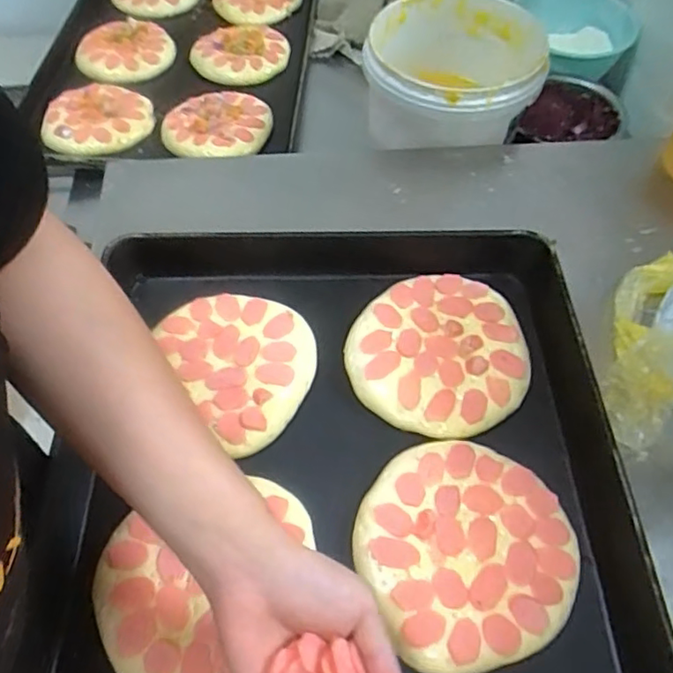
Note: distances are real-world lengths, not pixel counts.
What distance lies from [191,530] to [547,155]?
23.13 inches

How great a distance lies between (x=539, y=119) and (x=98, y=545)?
81.5 centimetres

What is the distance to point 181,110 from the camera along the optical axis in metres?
0.853

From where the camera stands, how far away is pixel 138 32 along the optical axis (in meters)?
0.935

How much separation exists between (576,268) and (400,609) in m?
0.365

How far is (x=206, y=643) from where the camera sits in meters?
0.376

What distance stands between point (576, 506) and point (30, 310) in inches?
15.73

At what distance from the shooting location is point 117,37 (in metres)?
0.921

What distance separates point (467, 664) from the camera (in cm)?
38.4

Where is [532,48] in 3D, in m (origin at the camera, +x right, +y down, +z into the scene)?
(0.248, -0.365, 0.786)

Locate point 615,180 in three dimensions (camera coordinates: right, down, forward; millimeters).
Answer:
(300, -168, 669)

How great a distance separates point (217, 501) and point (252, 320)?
0.232 meters

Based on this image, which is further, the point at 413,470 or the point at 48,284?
the point at 413,470

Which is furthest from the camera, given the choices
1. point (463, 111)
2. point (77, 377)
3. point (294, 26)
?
point (294, 26)

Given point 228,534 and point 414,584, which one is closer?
point 228,534

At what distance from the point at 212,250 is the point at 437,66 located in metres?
0.474

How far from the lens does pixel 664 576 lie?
1.452ft

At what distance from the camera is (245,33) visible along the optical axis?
0.966m

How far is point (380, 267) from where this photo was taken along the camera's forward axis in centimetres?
56.5

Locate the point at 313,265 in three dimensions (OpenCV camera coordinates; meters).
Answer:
(-0.022, -0.066, 0.564)

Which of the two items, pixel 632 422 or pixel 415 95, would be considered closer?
pixel 632 422

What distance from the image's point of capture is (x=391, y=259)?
0.561m

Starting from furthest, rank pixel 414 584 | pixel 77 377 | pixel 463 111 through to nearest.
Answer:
pixel 463 111
pixel 414 584
pixel 77 377
